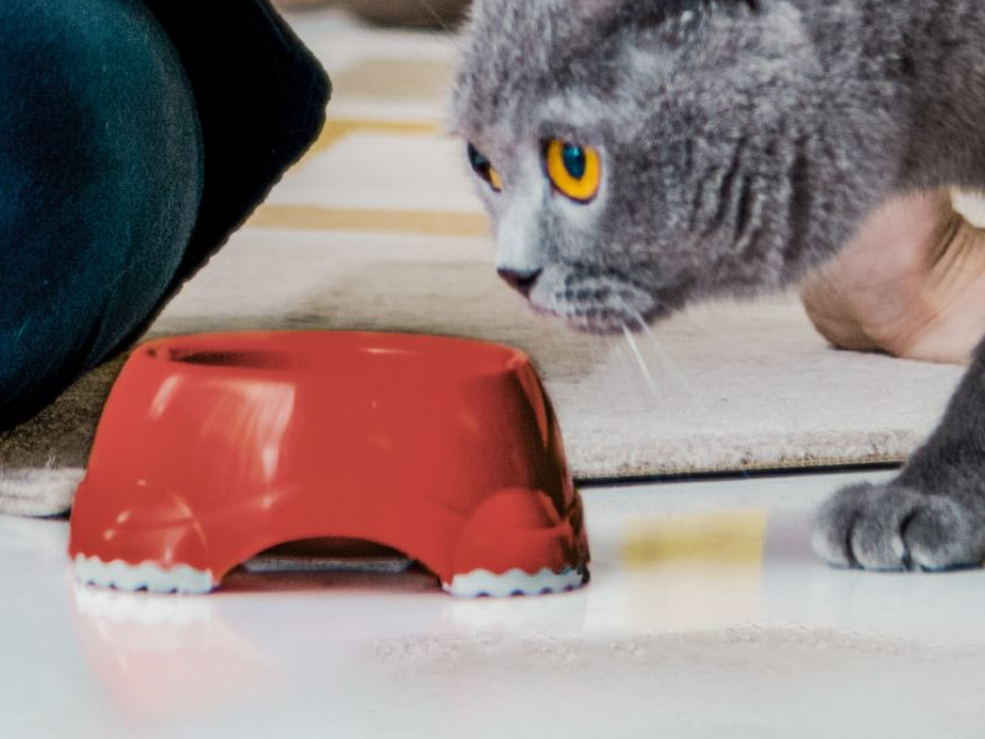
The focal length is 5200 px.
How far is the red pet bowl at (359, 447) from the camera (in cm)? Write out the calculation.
Edges: (71, 505), (582, 509)
Physical span ≈ 12.6 cm
Apparent span = √((582 − 71)² + (509 − 505)²) = 511 px
Distance from the camera = focal length × physical span ÷ apparent span = 5200 × 12.6 ÷ 511 = 128.2 cm
